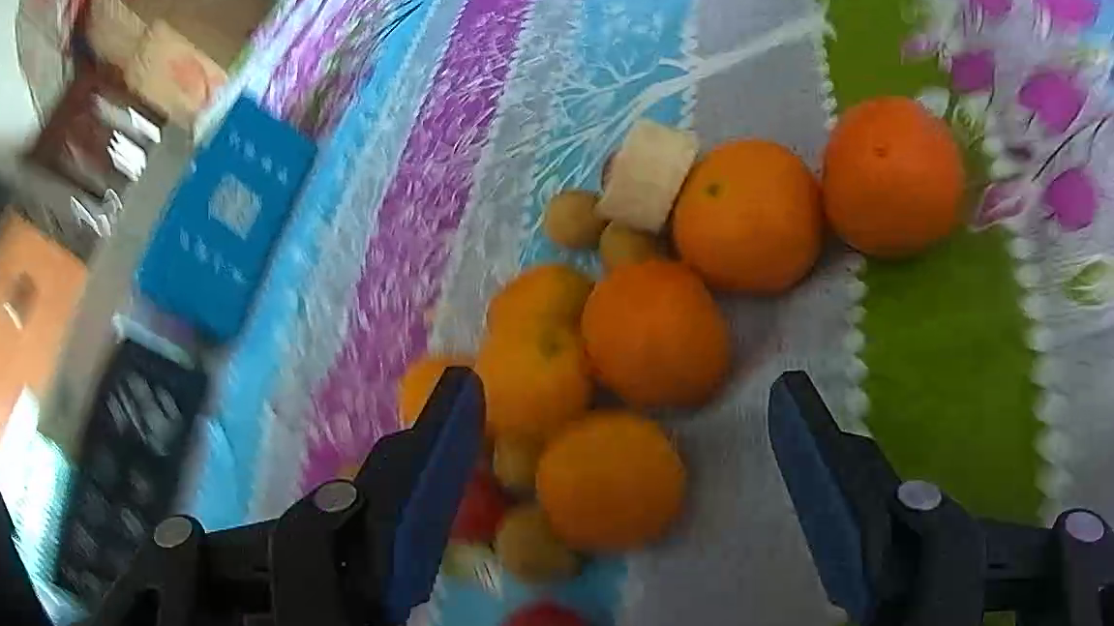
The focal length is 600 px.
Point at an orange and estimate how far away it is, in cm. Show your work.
Pixel: (654, 330)
Edge pixels: (640, 261), (672, 410)
Apparent span = √((672 - 640)² + (410 - 261)²) = 152 px
Real span ≈ 4.0 cm
Distance = focal length · real span / apparent span = 600 · 4.0 / 152 = 15.8 cm
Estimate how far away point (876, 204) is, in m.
0.136
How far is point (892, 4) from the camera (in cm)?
19.9
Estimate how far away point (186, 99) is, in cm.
140.0
